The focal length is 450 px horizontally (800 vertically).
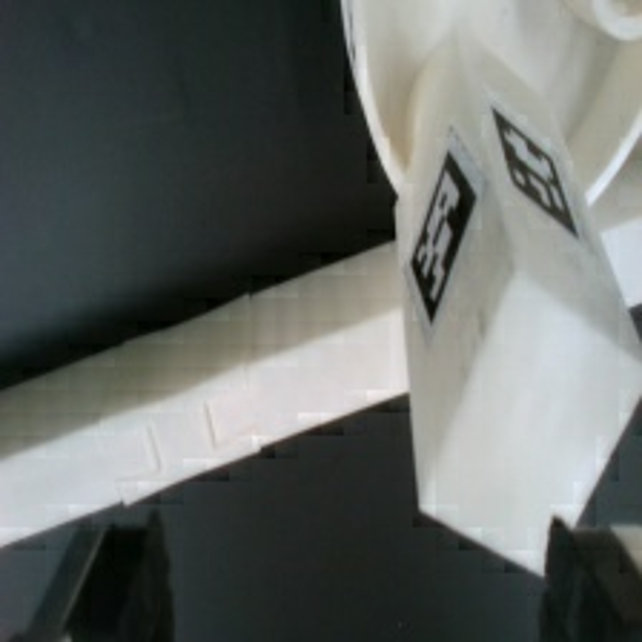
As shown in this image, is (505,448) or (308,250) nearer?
(505,448)

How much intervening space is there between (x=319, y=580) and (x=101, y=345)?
119mm

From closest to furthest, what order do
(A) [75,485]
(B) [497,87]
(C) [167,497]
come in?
(B) [497,87]
(A) [75,485]
(C) [167,497]

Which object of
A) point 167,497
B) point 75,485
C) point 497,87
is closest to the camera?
point 497,87

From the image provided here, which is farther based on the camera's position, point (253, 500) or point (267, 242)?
point (253, 500)

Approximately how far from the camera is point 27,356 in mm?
179

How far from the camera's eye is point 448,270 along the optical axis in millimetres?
106

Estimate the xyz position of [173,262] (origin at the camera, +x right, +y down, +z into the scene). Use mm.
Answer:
(-59, -12, 175)

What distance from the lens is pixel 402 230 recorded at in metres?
0.137

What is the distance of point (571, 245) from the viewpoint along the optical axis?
10.2 centimetres

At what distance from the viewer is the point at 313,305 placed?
16.8 centimetres

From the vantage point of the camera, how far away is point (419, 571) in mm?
232

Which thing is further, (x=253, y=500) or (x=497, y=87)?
(x=253, y=500)

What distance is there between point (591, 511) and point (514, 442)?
173mm

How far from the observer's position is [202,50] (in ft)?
0.510

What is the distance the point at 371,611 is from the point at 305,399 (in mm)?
107

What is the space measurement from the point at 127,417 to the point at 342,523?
0.105m

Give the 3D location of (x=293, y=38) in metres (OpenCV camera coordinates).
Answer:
(-0.011, -0.054, 0.157)

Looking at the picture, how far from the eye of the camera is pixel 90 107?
157 millimetres

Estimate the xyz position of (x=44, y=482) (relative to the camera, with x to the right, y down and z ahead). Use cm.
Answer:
(-9.9, 3.3, 16.0)

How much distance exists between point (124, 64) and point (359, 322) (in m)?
0.094

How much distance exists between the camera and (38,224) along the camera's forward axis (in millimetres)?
166

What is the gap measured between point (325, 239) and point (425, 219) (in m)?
0.061
